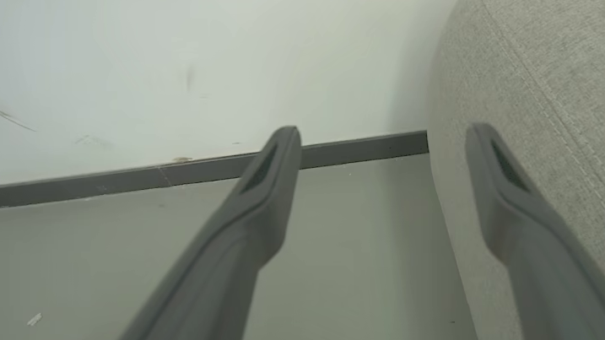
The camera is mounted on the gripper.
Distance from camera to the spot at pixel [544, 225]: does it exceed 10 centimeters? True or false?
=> False
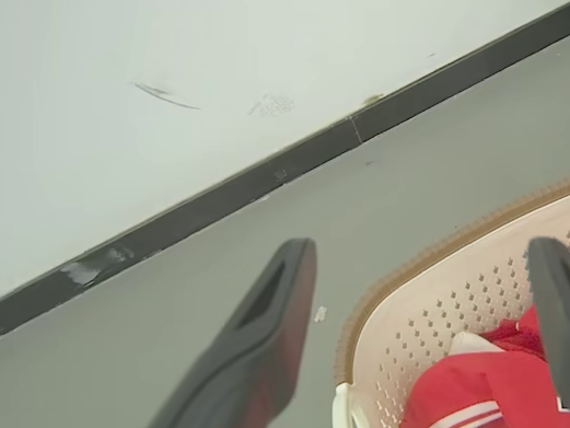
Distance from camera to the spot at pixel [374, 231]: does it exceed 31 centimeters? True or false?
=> True
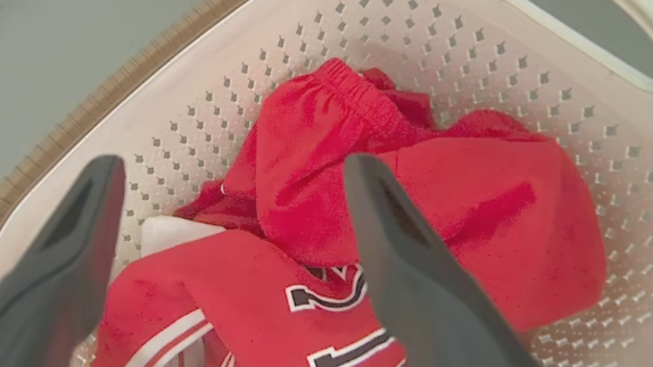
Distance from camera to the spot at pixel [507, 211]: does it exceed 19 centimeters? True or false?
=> True
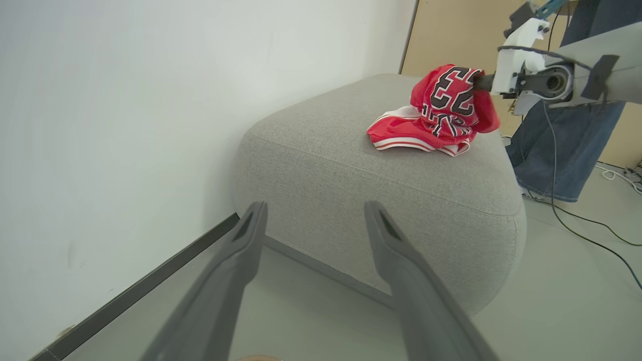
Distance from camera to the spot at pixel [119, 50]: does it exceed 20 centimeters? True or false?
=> True
